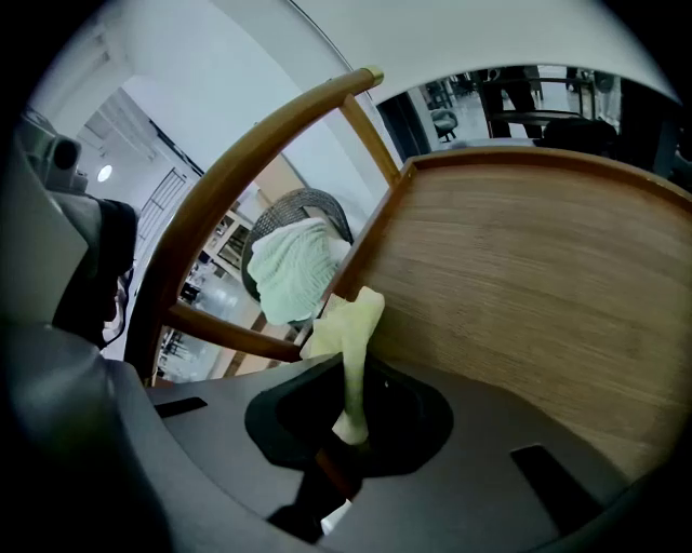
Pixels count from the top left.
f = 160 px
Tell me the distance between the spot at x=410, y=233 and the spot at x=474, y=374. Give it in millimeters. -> 114
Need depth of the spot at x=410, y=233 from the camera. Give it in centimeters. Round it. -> 14
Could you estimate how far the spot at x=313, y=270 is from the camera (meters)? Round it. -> 0.45
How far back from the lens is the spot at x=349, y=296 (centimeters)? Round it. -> 14
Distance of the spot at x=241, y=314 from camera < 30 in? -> Nope.
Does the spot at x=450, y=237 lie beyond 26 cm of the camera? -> Nope.
